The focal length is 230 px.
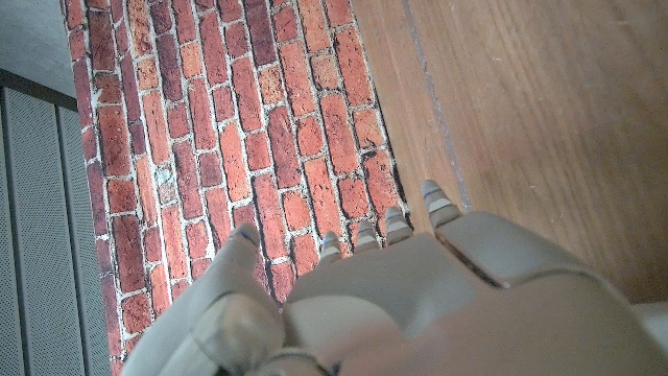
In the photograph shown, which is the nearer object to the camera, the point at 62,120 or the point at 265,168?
the point at 265,168

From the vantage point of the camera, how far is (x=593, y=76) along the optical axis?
0.337 ft

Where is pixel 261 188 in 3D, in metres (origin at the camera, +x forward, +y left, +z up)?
(0.568, 0.166, 0.012)

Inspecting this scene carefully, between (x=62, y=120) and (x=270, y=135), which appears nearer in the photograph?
(x=270, y=135)

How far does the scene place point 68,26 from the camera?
0.68 m

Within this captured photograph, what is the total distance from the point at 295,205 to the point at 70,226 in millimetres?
1357

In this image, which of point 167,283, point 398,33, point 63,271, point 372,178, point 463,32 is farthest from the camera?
point 63,271

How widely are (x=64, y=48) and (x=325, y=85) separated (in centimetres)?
134.6

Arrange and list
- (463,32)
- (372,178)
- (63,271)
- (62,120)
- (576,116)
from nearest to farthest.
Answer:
(576,116), (463,32), (372,178), (63,271), (62,120)

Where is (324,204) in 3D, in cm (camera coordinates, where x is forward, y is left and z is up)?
(54.4, 1.2, -2.3)

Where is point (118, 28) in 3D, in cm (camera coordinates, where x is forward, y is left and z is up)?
(68.4, 62.0, 44.6)

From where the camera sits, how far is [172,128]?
0.62 meters

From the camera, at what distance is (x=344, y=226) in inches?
21.02

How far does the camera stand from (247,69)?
0.60 m

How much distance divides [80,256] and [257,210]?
124.1 cm

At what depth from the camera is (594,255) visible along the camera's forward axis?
0.12m

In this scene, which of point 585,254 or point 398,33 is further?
point 398,33

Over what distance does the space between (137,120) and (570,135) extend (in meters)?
0.87

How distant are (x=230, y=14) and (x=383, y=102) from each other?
0.48 metres

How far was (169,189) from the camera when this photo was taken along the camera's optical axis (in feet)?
2.01

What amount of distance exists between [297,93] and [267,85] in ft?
0.27

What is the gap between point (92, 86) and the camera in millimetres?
649

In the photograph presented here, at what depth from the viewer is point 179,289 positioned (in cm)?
59.0
